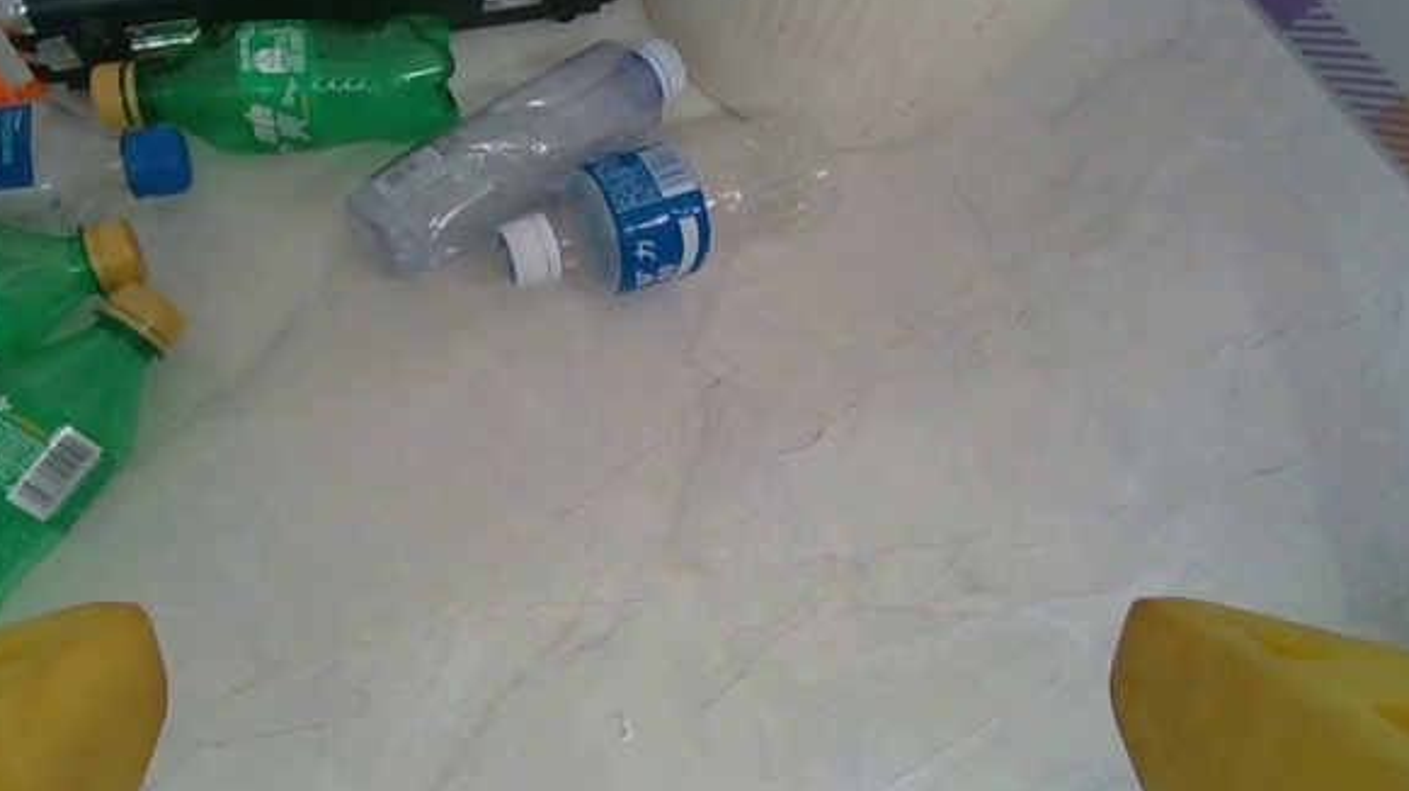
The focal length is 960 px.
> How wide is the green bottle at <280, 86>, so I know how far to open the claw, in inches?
Probably around 2.3in.
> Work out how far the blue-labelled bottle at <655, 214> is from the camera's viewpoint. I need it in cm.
The depth is 42.0cm.
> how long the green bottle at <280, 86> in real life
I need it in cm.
Looks like 16.0cm.
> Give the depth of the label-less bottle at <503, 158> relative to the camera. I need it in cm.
The depth is 43.3cm.
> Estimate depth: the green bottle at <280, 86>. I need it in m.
The camera is 0.422m from the green bottle at <280, 86>.
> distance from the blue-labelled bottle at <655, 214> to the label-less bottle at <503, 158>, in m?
approx 0.075m
